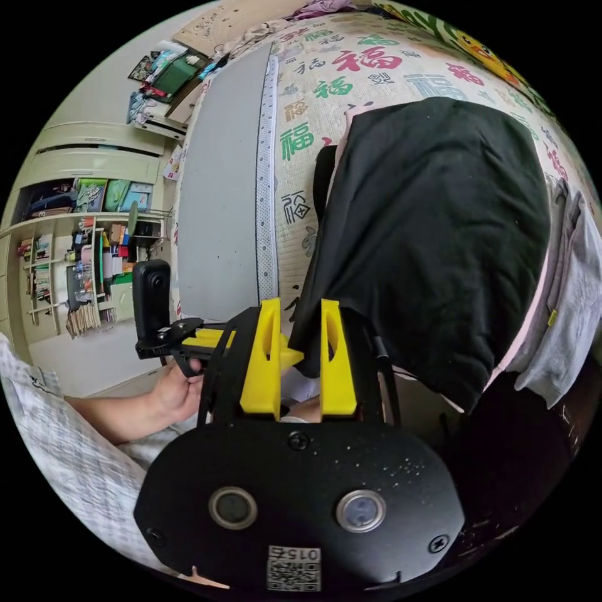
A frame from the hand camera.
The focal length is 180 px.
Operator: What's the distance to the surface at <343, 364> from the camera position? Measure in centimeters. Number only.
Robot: 7.4
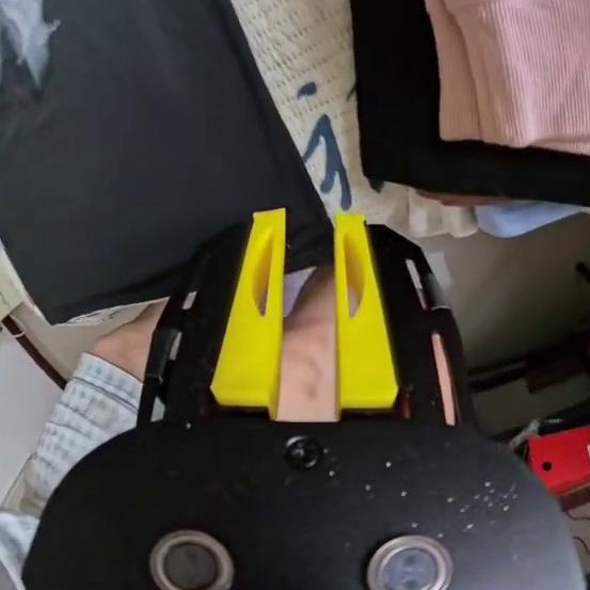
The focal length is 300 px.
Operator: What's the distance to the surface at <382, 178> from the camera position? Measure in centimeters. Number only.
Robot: 20.7
